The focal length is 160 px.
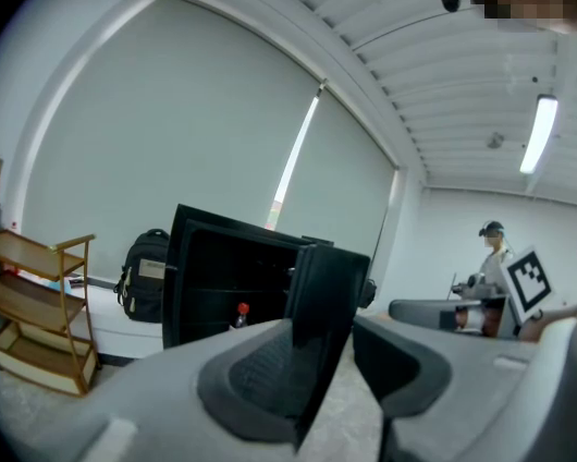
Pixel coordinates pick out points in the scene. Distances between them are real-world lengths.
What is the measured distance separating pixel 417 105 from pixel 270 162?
1.773 metres

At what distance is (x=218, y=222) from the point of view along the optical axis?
0.883 ft

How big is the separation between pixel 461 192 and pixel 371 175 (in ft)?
6.767

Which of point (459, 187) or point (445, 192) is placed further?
point (445, 192)

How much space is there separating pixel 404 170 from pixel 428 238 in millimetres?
1322

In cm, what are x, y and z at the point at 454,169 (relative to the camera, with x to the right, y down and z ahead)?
(263.0, -106.5, 178.6)

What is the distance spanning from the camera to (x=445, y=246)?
6.726 feet

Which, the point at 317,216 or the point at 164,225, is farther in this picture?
the point at 317,216

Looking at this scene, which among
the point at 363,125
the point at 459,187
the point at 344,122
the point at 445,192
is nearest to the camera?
the point at 344,122

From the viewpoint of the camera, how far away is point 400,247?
2087 mm

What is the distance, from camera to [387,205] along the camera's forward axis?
2088 millimetres

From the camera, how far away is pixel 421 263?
7.519ft

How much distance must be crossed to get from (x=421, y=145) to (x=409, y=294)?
249.8 centimetres

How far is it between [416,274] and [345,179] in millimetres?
2252

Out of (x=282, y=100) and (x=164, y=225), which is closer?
(x=164, y=225)

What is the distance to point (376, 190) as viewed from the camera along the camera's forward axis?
6.186 feet

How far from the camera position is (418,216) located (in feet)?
7.946

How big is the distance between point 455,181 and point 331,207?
8.384 feet

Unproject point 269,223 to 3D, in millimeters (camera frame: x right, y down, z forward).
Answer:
(-143, -53, 1237)

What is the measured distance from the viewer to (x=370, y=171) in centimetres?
176.3

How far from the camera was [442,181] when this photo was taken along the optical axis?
2.106 m

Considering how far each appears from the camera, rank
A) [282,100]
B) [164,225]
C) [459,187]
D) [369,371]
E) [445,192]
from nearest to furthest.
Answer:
1. [369,371]
2. [164,225]
3. [282,100]
4. [459,187]
5. [445,192]

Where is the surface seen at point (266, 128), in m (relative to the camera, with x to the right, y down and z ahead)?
(-0.176, -0.735, 1.089)
